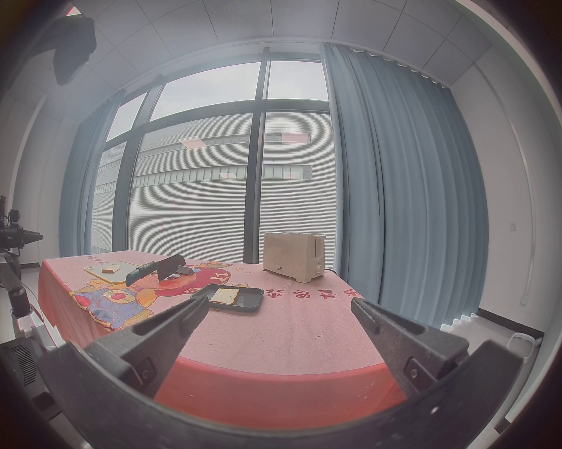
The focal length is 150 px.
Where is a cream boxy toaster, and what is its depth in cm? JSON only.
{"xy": [295, 256], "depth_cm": 50.4}
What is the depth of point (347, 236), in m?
0.856
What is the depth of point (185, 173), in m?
1.184
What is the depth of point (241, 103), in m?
1.106
